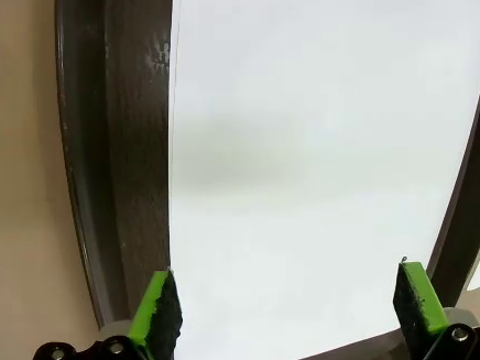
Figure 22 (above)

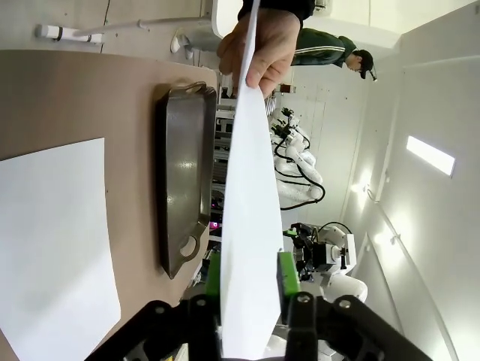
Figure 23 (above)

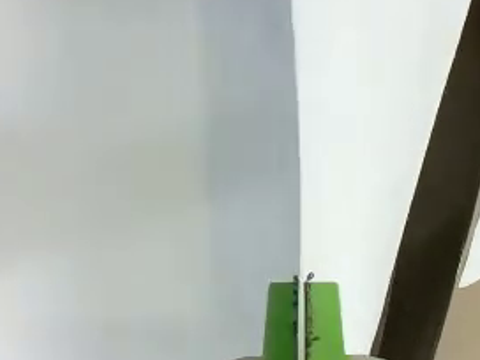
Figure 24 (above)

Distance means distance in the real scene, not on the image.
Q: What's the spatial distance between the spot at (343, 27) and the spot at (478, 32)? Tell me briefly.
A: Somewhere around 7.6cm.
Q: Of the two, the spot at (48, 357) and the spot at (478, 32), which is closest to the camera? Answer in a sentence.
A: The spot at (48, 357) is nearer.
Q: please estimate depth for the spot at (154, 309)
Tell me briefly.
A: Roughly 22.7cm from the viewpoint.
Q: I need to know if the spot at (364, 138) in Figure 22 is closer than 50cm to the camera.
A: Yes
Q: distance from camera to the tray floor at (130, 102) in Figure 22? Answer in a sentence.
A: It's about 17.6cm away.
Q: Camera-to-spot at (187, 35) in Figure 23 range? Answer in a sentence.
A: It's roughly 228.8cm from the lens.
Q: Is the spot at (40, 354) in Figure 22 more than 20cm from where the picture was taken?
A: No
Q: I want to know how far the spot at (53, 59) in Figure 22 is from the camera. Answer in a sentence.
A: That's 15.7cm.
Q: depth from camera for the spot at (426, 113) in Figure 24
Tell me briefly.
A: Estimated at 27.1cm.
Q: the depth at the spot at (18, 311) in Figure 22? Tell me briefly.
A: Looks like 20.3cm.
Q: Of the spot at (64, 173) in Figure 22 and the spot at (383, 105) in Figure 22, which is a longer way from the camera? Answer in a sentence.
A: The more distant is the spot at (383, 105) in Figure 22.
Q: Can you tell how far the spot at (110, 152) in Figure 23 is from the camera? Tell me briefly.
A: Around 33.5cm.
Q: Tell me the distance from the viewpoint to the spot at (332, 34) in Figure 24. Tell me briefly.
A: Close to 21.2cm.
